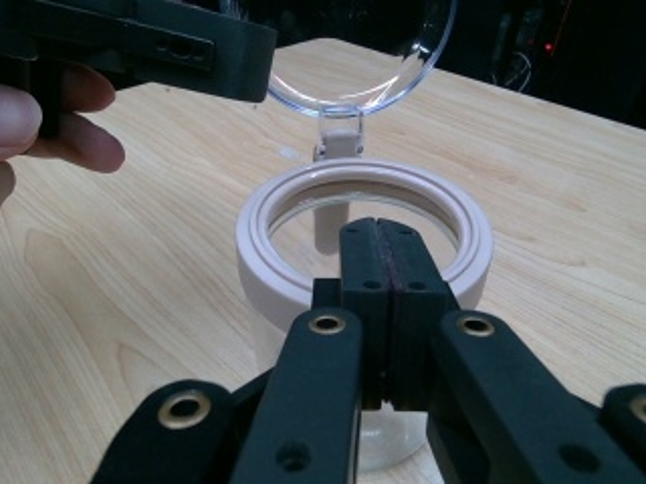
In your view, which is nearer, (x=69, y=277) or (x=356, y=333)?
(x=356, y=333)

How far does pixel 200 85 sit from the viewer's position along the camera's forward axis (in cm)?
13.3

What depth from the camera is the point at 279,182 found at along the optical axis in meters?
0.15

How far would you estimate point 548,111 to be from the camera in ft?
1.41

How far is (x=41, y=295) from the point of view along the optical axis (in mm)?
240

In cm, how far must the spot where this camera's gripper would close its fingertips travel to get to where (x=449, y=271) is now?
2.1

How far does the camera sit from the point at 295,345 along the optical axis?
67 mm

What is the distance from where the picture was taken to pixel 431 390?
0.07 m

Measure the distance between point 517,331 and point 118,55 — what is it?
0.21 meters

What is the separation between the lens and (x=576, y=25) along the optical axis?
57.51 inches

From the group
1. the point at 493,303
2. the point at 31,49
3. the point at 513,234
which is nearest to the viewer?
the point at 31,49

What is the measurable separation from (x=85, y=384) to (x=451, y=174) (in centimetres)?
27.3

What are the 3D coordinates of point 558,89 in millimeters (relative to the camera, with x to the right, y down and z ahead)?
(861, -558, 1566)

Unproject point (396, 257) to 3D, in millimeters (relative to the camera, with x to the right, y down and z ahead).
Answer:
(15, 3, 91)

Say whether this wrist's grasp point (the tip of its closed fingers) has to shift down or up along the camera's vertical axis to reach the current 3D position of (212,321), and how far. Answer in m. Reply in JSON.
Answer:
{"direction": "down", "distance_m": 0.034}

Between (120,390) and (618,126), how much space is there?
45.8cm

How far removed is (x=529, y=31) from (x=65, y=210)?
1808 millimetres

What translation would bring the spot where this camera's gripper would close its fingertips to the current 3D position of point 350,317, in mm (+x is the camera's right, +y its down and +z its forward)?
(-8, 6, -38)

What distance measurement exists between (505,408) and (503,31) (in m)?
1.64

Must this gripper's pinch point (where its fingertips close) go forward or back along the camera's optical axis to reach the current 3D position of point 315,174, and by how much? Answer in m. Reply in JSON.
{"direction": "forward", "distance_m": 0.048}

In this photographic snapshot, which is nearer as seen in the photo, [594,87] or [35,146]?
[35,146]

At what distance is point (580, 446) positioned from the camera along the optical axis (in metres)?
0.05

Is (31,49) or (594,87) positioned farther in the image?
(594,87)

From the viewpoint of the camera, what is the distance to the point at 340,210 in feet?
0.56

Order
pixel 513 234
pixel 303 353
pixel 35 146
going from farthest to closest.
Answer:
pixel 513 234 → pixel 35 146 → pixel 303 353

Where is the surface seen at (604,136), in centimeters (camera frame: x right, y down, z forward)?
(25.7, -9.7, 38.8)
